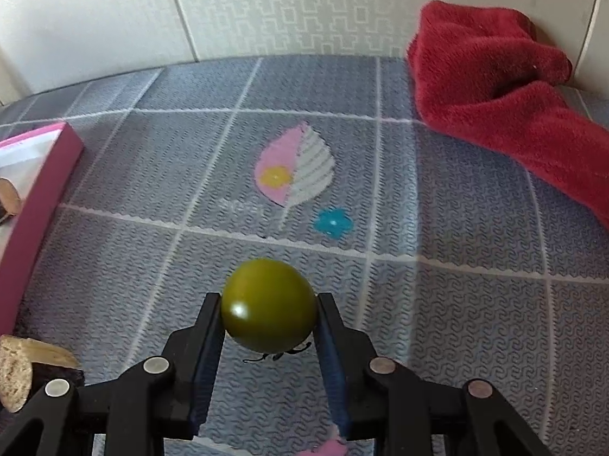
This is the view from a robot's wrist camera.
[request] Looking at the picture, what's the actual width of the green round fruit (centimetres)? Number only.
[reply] 3.1
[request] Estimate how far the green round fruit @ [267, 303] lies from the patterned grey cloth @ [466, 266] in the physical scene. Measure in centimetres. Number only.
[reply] 10.9
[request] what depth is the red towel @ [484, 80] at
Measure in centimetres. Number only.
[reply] 15.4
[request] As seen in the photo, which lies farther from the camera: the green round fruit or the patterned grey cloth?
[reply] patterned grey cloth
